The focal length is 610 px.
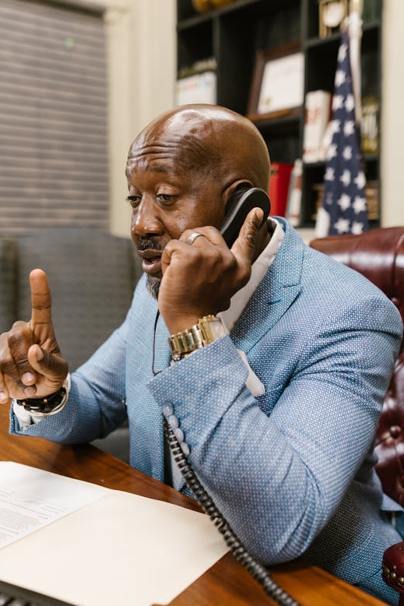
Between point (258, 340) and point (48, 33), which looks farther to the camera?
point (48, 33)

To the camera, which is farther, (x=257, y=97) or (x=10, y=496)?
(x=257, y=97)

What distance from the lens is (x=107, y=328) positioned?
2981mm

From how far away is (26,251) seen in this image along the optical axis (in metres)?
2.87

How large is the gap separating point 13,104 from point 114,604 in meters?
3.11

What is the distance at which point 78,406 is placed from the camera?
1198mm

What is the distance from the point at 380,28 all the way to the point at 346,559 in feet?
7.04

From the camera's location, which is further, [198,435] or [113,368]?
[113,368]

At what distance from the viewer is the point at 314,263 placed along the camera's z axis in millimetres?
1098

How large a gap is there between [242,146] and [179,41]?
2731 millimetres

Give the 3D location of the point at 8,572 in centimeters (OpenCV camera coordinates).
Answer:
(-22, 31, 70)

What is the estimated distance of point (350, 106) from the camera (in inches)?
95.7

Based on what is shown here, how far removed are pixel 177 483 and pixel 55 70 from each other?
9.62 ft

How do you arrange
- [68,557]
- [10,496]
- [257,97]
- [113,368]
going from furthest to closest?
[257,97]
[113,368]
[10,496]
[68,557]

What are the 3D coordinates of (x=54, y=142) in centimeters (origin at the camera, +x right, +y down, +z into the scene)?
(-84, -91, 343)

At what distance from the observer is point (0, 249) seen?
2.81 metres

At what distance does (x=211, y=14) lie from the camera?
3185 millimetres

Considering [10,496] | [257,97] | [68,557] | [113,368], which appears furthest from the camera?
[257,97]

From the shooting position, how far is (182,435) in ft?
2.53

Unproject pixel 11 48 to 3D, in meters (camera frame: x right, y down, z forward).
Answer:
(-1.02, -1.36, 3.24)

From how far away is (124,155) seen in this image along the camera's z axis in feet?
12.1

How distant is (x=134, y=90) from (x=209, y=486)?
3.35 meters

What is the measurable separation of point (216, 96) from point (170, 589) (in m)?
2.93
